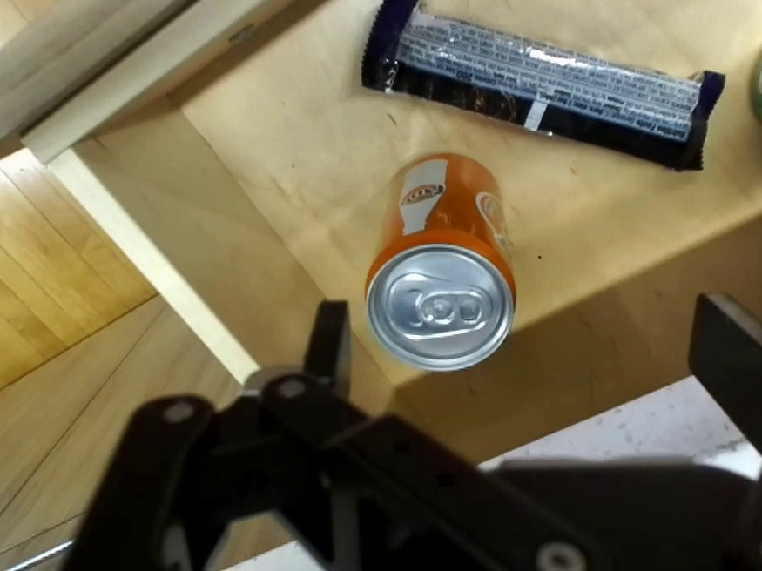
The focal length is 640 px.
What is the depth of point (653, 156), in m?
0.283
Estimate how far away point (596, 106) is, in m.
0.272
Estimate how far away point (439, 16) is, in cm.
28.1
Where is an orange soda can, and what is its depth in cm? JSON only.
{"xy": [441, 286], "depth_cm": 22.5}
